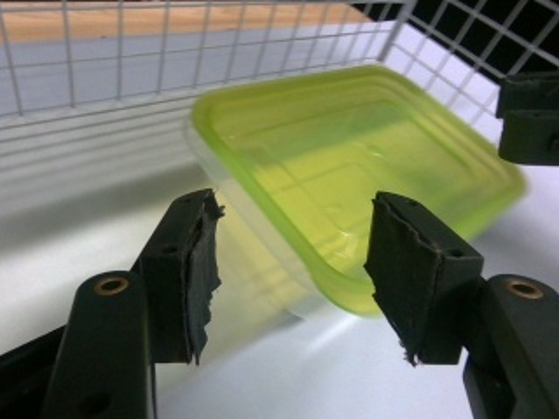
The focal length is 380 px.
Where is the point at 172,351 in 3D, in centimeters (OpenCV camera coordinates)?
(-2.2, 2.9, 7.6)

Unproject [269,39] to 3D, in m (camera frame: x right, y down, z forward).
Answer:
(-0.009, -0.155, 0.344)

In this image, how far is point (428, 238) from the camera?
78 millimetres

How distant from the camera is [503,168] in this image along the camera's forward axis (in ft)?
0.676

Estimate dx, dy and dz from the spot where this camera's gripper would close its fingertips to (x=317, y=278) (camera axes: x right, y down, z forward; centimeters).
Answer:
(0.9, 1.5, 0.9)

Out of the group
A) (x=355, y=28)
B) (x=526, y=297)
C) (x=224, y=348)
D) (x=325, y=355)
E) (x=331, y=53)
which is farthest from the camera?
(x=355, y=28)

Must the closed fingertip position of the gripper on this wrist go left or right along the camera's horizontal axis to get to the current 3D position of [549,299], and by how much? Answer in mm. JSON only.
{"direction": "right", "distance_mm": 42}

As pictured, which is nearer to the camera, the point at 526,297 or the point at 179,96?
the point at 526,297

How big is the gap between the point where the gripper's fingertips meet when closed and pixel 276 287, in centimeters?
6.3

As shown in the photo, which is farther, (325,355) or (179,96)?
(179,96)

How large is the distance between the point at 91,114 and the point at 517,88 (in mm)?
231

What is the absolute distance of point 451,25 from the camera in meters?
0.625

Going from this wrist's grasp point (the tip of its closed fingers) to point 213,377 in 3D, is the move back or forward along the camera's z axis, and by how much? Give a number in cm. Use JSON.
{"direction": "forward", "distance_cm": 3.5}

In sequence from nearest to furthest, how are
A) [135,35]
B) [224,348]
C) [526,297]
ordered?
[526,297] < [224,348] < [135,35]

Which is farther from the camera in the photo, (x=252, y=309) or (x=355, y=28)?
(x=355, y=28)

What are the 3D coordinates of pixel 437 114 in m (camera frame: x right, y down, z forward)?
(0.091, -0.055, 0.224)

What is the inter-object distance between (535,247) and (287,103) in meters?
0.210

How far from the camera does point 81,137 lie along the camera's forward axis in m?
0.188

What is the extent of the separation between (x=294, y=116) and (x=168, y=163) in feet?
0.234

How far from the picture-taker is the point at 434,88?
0.388m

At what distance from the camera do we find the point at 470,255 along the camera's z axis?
72 mm

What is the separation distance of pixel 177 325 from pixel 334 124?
17.1cm

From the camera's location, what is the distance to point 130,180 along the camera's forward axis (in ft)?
0.593

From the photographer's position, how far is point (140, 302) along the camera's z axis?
62mm

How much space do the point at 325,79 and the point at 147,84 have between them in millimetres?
111

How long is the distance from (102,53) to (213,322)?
0.199m

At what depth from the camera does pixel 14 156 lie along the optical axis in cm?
16.8
